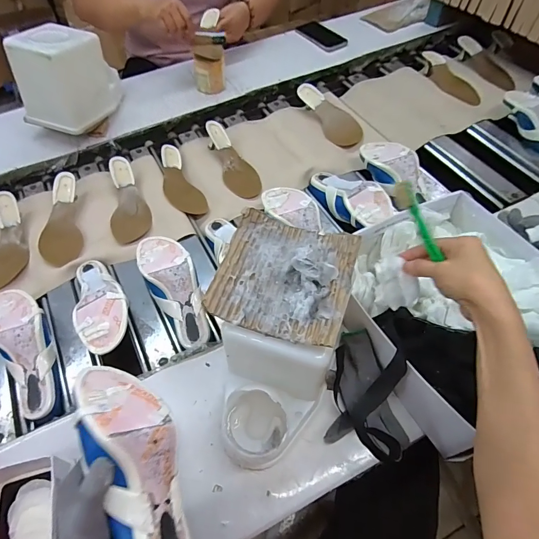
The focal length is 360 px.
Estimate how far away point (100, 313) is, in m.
0.623
